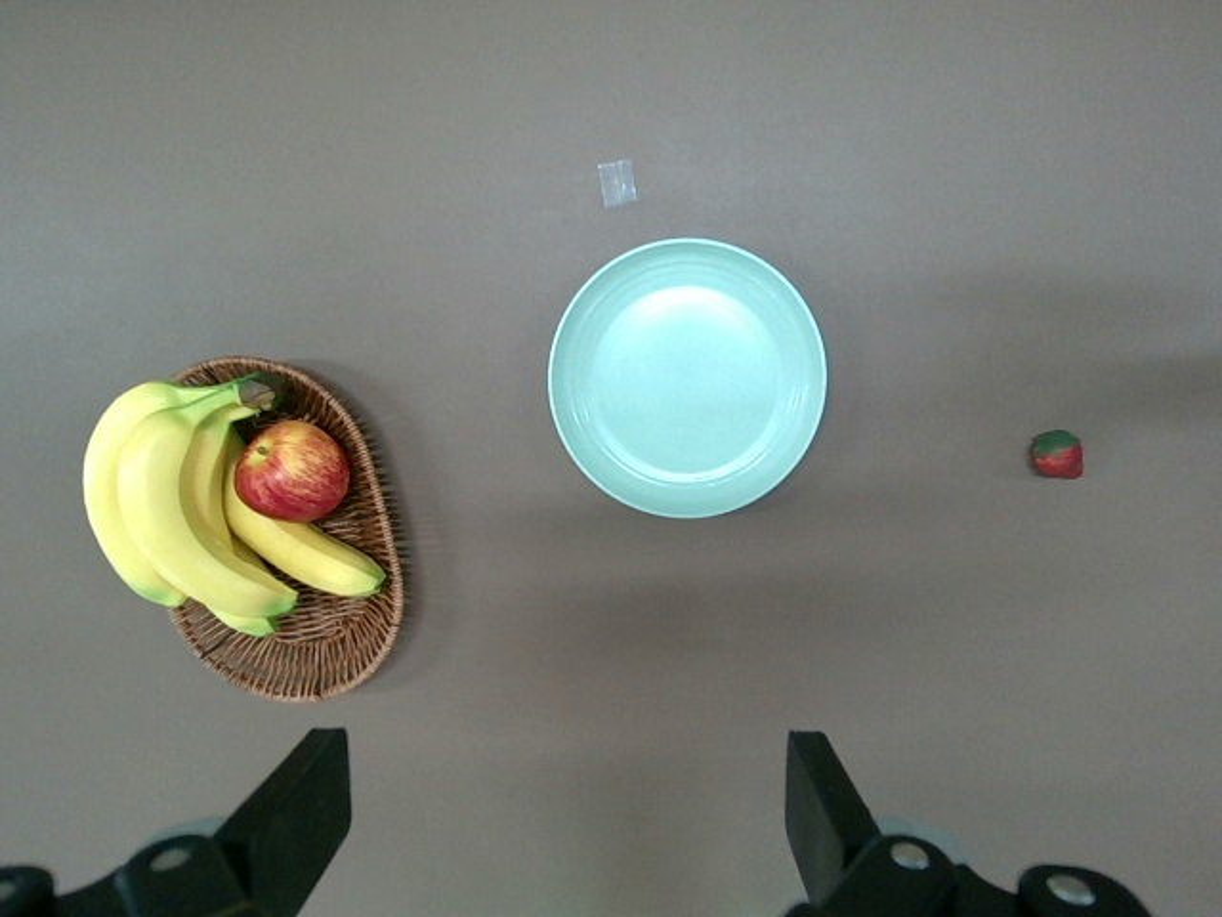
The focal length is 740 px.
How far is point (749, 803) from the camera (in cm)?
60.4
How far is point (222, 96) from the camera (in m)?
0.550
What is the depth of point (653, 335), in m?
0.539
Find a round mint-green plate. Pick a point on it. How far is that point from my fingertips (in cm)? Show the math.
Where the fingertips would meet: at (570, 746), depth ≈ 16.4 cm
Round mint-green plate: at (690, 362), depth ≈ 54.0 cm
Forward = object depth - fingertip depth = 54.0 - 16.4 = 37.6 cm
Right of the fingertips ≈ 6.4 cm
Down from the fingertips ≈ -13.9 cm
Distance = √(forward² + right² + down²) = √(37.6² + 6.4² + (-13.9)²) = 40.6 cm
